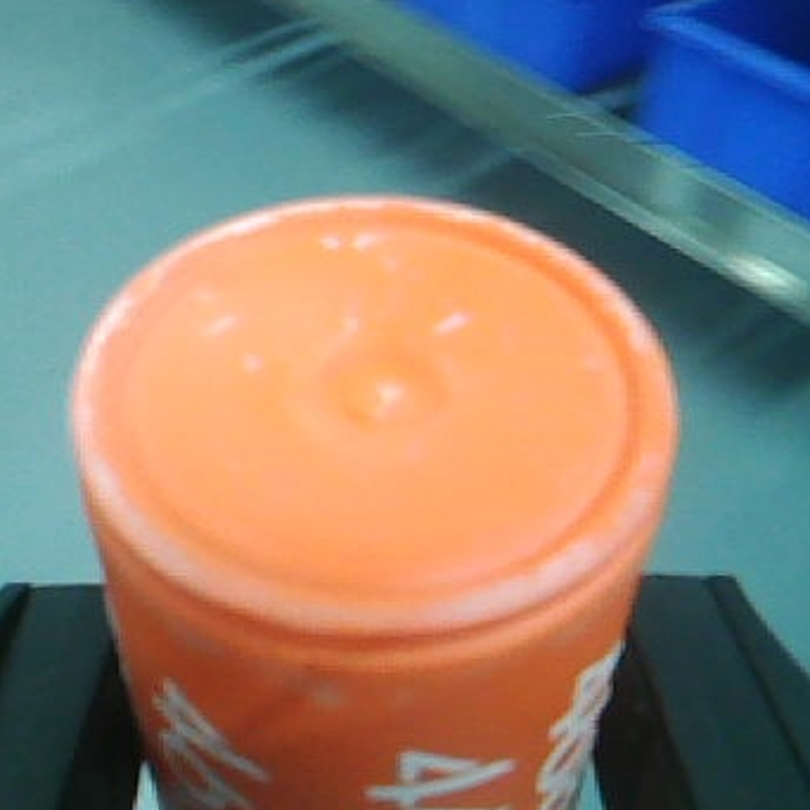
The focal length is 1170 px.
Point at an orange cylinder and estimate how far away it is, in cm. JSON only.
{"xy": [380, 467], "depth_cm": 8.9}
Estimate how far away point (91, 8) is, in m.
2.42
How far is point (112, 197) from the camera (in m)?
1.95
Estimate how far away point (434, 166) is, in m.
2.08
